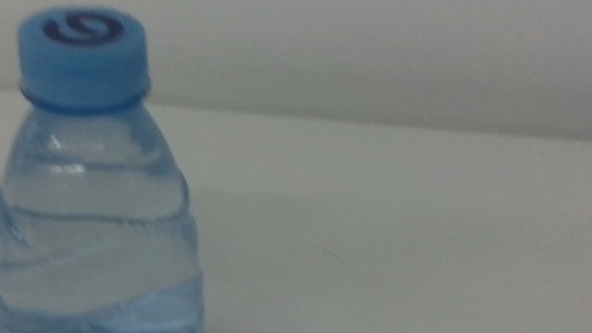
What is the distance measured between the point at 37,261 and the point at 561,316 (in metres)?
0.260

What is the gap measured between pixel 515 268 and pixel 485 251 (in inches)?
0.68

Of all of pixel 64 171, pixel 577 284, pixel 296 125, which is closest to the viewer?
pixel 64 171

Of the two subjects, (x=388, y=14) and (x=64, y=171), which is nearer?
(x=64, y=171)

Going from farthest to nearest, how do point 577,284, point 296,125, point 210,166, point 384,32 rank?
point 384,32, point 296,125, point 210,166, point 577,284

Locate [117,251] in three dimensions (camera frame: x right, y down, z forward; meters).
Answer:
(-0.048, 0.023, 0.210)

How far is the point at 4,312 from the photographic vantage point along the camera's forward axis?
216 mm

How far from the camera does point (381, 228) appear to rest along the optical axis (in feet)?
1.388

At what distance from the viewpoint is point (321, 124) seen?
0.517 meters

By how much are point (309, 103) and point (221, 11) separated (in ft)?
0.295

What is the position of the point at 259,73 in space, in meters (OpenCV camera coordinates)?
(-0.025, -0.065, 0.561)

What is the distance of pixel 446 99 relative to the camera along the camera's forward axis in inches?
22.61

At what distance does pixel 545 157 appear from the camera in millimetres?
509

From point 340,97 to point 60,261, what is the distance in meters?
0.383

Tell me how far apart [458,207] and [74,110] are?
294 mm

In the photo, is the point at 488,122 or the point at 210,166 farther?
the point at 488,122

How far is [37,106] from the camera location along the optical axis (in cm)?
19.9

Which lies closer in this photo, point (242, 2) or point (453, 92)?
point (242, 2)

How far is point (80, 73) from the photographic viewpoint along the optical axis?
0.630 feet

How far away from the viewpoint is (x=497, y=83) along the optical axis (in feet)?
1.867

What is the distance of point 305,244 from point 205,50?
7.97 inches

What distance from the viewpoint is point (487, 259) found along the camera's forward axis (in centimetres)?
40.9

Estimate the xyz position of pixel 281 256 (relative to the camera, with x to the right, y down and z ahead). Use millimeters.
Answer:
(-7, 44, 391)
